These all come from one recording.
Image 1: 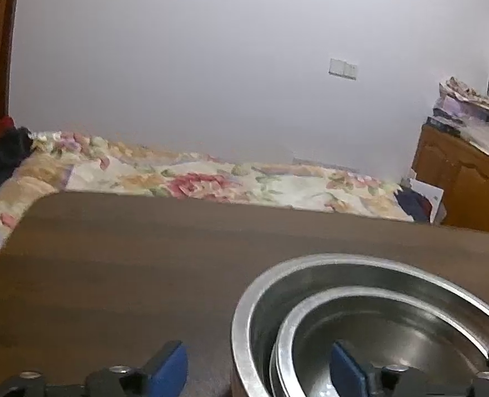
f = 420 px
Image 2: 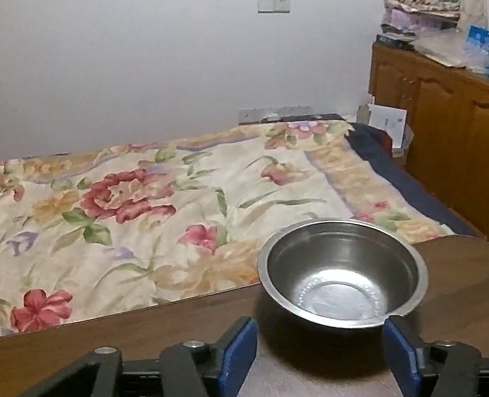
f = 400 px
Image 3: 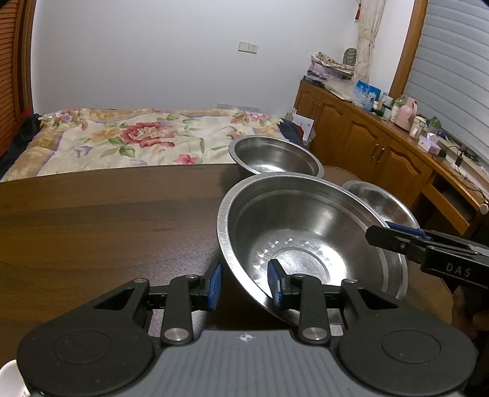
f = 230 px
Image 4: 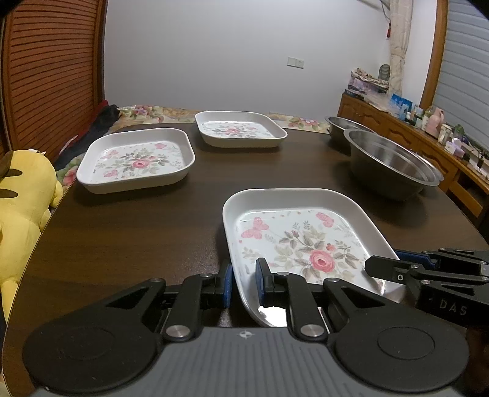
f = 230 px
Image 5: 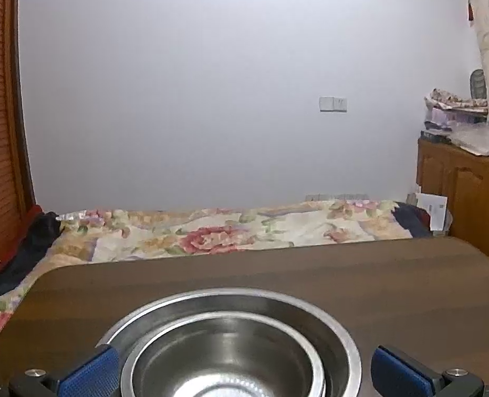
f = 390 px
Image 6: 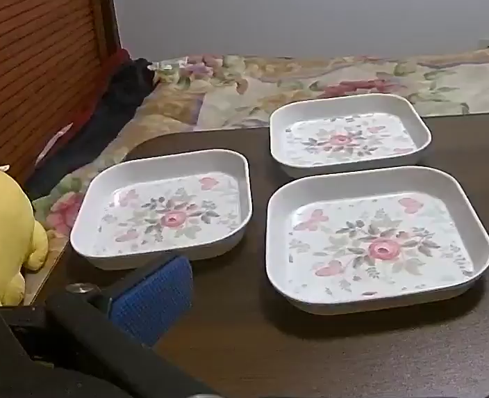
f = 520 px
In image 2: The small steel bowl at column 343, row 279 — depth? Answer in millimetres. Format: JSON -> {"result_mm": 340}
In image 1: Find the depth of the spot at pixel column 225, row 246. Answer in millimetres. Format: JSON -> {"result_mm": 396}
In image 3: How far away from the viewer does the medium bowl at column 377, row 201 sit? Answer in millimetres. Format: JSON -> {"result_mm": 323}
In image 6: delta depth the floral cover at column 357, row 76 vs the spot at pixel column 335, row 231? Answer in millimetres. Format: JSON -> {"result_mm": 1053}
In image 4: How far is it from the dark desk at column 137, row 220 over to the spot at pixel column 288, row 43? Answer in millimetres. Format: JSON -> {"result_mm": 2250}
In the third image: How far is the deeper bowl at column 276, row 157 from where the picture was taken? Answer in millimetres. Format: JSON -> {"result_mm": 358}
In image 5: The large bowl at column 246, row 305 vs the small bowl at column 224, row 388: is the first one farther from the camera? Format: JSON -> {"result": true}
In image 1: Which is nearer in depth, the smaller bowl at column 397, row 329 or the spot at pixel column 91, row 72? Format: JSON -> {"result": "smaller bowl at column 397, row 329"}
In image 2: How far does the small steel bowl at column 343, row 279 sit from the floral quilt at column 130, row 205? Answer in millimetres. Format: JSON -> {"result_mm": 771}
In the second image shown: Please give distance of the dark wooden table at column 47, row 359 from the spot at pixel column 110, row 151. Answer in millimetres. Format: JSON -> {"result_mm": 1107}
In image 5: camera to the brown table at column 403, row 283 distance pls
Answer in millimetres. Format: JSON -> {"result_mm": 464}
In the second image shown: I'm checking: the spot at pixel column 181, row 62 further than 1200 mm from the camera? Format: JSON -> {"result": true}
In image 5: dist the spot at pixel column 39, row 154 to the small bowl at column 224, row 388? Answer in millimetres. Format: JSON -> {"result_mm": 2339}
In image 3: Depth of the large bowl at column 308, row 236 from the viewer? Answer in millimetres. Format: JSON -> {"result_mm": 231}
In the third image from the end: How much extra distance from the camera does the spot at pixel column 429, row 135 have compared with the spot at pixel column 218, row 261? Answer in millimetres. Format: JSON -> {"result_mm": 1108}
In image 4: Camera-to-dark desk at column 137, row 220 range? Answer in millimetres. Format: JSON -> {"result_mm": 197}
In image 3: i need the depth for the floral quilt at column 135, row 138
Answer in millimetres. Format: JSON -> {"result_mm": 927}
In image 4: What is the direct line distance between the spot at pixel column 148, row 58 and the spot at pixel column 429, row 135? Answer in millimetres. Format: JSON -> {"result_mm": 2485}
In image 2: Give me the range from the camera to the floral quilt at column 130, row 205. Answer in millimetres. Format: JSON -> {"result_mm": 1009}
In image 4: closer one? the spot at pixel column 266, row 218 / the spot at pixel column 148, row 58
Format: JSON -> {"result": "spot at pixel column 266, row 218"}
